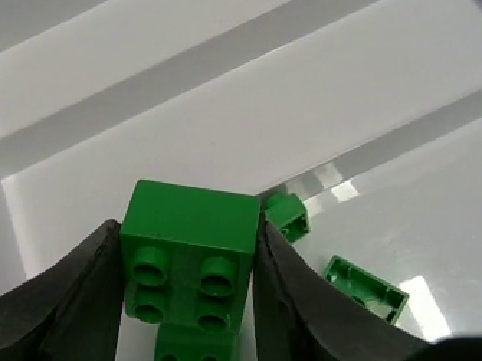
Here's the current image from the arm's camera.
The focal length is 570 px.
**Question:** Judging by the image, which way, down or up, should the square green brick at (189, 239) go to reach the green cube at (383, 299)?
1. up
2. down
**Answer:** 2. down

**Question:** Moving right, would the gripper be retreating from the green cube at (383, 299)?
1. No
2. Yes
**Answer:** 1. No

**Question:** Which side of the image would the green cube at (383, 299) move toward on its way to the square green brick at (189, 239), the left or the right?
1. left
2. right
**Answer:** 1. left

